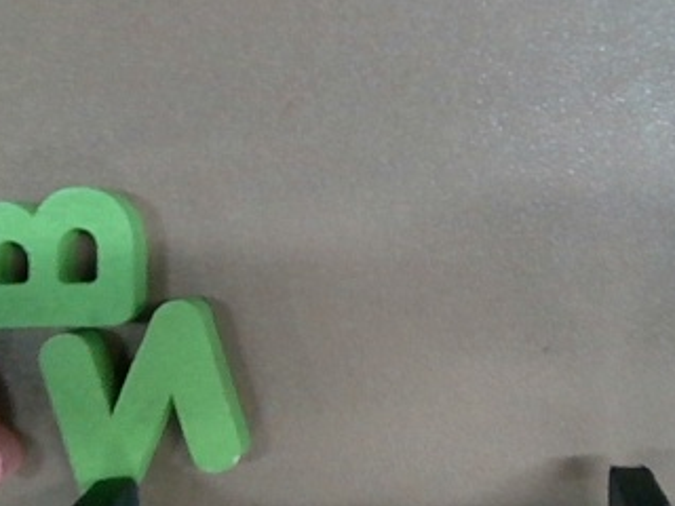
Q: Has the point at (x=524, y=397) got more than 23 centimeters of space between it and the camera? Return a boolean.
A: False
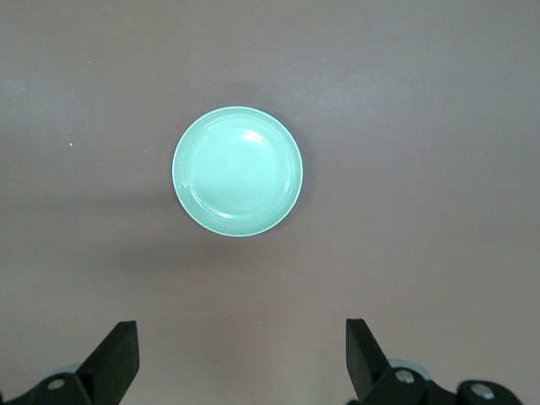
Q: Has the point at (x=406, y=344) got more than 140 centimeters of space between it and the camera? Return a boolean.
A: False
